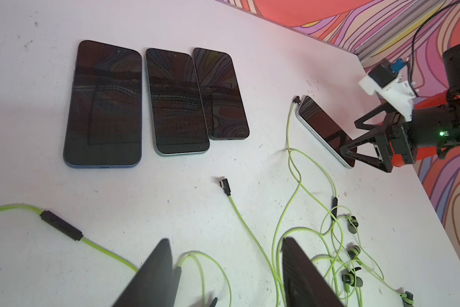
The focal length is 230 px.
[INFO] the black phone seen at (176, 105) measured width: 3 inches.
